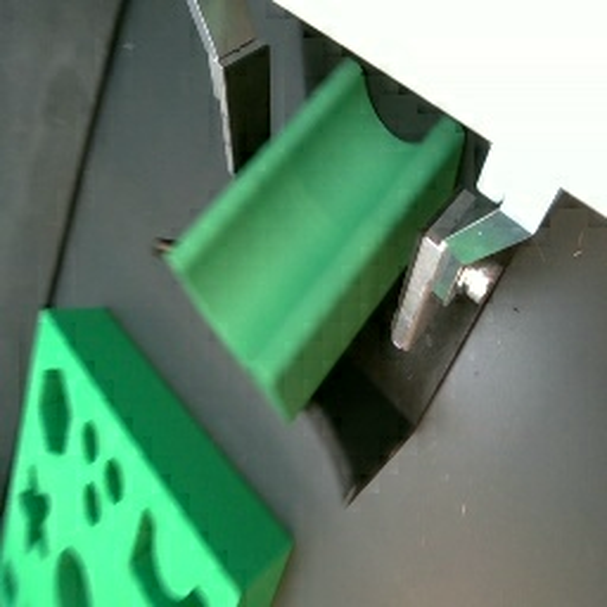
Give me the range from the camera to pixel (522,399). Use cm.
Roughly 15.7 cm.
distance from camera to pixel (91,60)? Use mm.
Around 311 mm.
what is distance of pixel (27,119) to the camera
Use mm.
318 mm, roughly.
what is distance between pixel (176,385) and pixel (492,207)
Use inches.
I get 9.4 in.
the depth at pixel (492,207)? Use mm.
Approximately 97 mm.
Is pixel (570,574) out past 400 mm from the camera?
No
